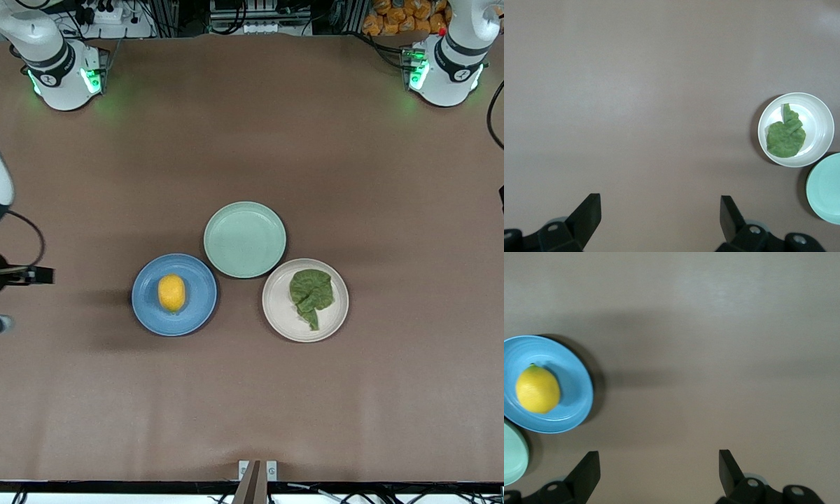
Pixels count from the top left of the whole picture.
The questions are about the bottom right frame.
Teleop here, how wide is the lemon at [537, 389] so I can set the jaws?
7.8 cm

Where along the depth axis is the blue plate at [573, 378], counting from the camera?
38.5 cm

